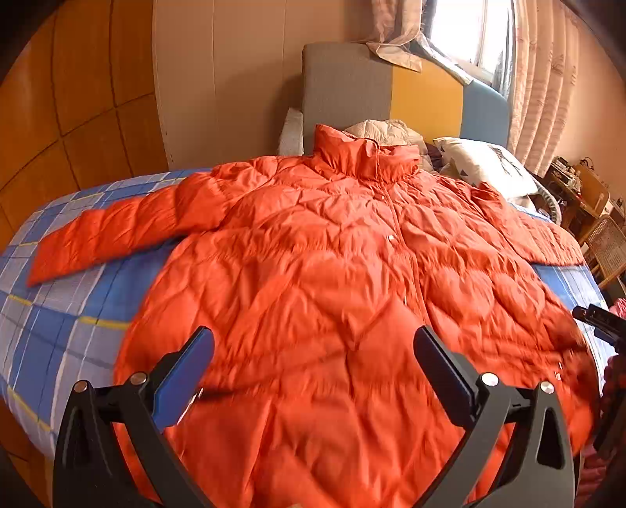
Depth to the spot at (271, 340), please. approximately 17.4 cm
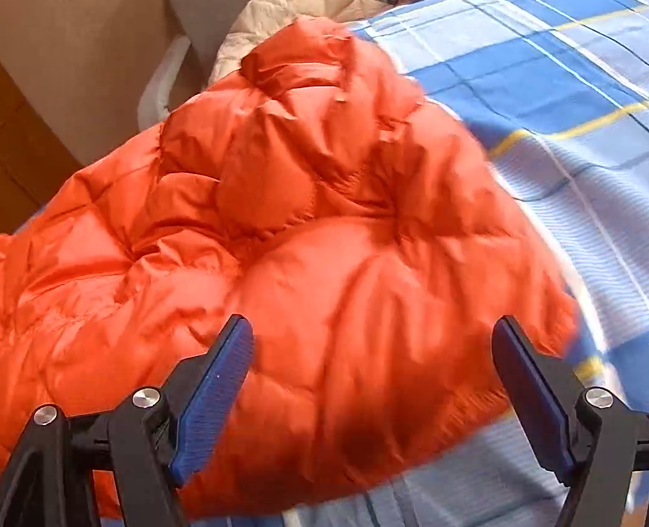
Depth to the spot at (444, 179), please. approximately 14.5 cm
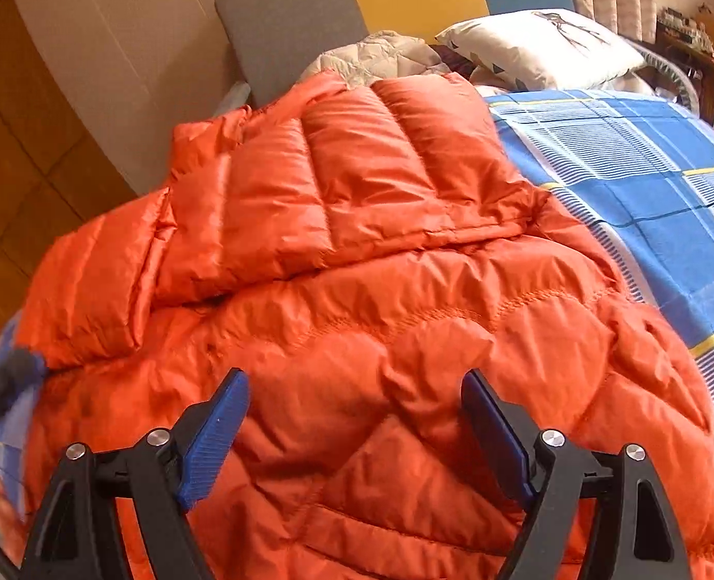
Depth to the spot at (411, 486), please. approximately 10.5 cm
